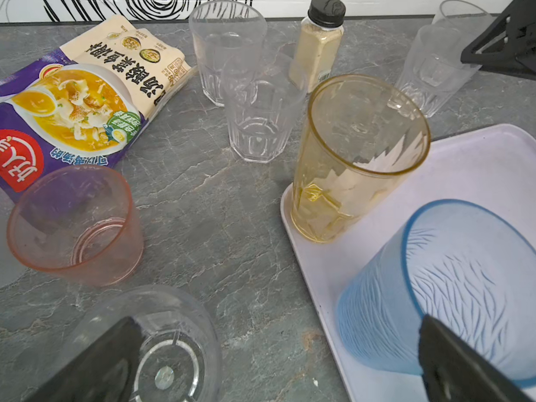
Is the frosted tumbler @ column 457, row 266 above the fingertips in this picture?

Yes

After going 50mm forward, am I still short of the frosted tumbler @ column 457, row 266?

Yes

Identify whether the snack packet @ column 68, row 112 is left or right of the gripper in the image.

left

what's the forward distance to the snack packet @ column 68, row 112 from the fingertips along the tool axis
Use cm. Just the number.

24.2

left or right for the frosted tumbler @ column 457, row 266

right

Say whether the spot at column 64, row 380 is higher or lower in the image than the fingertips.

Lower

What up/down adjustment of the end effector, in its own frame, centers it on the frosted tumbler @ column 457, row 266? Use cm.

down 6.0

